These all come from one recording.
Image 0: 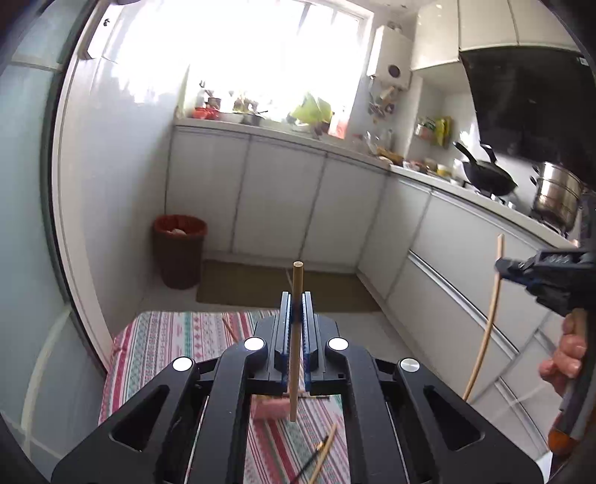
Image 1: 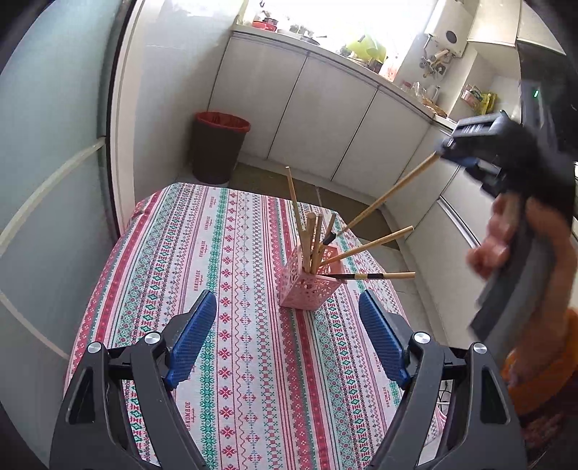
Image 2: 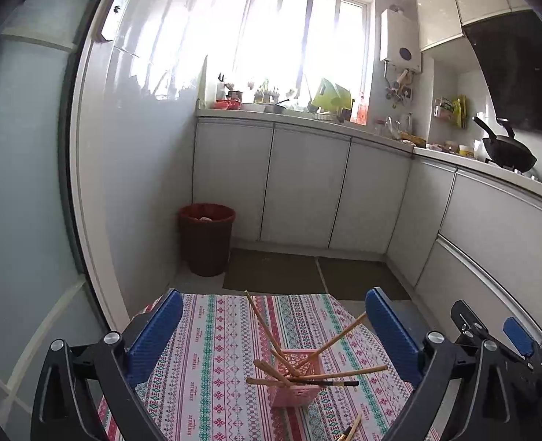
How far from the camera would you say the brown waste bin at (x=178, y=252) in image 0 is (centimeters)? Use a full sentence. The depth of the brown waste bin at (x=178, y=252) in image 0 is 90.2 centimeters.
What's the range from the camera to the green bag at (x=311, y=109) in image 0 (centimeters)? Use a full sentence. The green bag at (x=311, y=109) in image 0 has a depth from the camera of 124.5 centimeters.
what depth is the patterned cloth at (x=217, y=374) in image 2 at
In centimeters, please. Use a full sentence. Seen from the camera, the patterned cloth at (x=217, y=374) in image 2 lies at a depth of 34.8 centimeters.
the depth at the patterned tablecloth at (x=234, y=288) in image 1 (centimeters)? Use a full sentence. The camera's distance to the patterned tablecloth at (x=234, y=288) in image 1 comes out to 35.4 centimeters.
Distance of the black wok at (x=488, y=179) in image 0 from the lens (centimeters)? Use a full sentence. Relative to the camera, the black wok at (x=488, y=179) in image 0 sits at a depth of 74.4 centimeters.
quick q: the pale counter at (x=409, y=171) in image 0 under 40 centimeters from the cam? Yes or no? No
